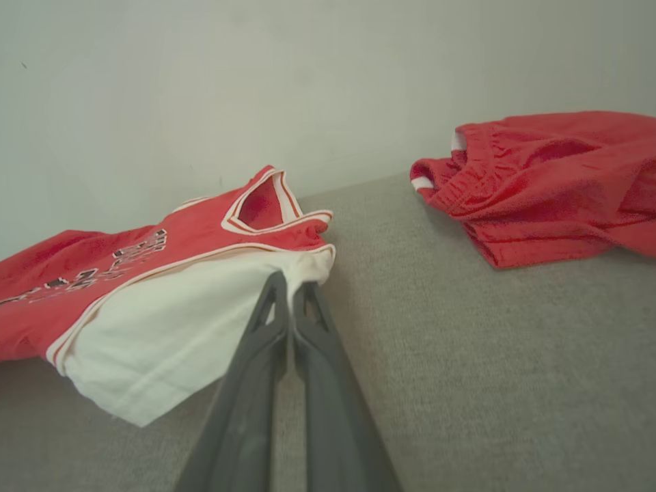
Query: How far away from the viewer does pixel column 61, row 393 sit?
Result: 20.8 cm
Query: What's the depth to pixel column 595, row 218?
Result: 19.5 cm
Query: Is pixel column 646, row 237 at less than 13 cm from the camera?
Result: no
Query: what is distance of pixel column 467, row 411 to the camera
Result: 14.7 cm
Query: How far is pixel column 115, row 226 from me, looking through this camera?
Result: 57.8 cm
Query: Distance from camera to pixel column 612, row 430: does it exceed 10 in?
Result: no
